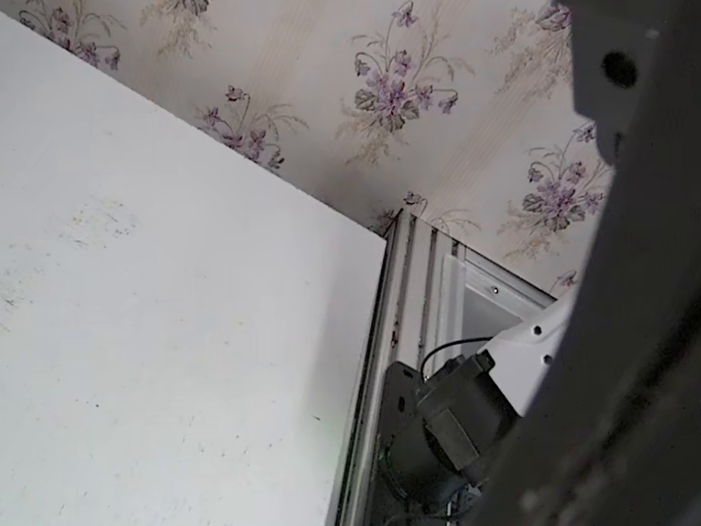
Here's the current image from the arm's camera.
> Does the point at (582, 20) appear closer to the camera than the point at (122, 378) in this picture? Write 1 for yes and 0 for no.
1
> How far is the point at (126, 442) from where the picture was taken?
roughly 45.3 centimeters
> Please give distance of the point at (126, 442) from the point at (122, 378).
roughly 4.7 centimeters
